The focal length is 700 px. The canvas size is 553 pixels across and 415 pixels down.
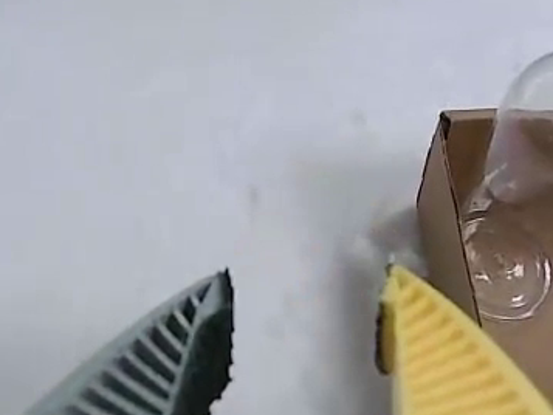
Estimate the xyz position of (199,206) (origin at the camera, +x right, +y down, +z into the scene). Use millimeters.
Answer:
(-29, 0, 266)

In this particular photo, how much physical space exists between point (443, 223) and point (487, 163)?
0.028 meters

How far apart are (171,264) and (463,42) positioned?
0.555 ft

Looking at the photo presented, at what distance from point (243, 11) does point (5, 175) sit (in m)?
0.132

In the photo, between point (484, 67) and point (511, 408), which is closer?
point (511, 408)

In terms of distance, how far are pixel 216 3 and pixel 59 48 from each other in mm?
75

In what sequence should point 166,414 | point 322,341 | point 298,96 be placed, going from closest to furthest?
1. point 166,414
2. point 322,341
3. point 298,96

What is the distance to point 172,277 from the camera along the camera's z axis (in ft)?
0.817

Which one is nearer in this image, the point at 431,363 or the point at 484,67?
the point at 431,363

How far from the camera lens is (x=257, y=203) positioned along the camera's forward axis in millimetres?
267

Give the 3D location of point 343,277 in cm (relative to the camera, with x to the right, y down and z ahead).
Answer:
(2.4, 2.5, 25.0)

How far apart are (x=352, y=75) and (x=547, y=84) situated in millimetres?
140

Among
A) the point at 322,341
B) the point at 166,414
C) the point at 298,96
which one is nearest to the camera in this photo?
the point at 166,414

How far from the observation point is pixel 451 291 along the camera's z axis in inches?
8.54

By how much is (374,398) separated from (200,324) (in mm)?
125

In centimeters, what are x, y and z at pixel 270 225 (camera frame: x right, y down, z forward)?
(-0.2, 0.7, 26.2)

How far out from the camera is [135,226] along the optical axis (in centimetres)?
26.1

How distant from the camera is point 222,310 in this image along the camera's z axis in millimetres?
123

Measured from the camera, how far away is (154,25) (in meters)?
0.322

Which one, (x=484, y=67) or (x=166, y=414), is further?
(x=484, y=67)

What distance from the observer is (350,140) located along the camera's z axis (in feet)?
0.934

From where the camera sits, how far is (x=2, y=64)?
30.7 cm

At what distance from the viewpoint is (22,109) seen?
292 mm
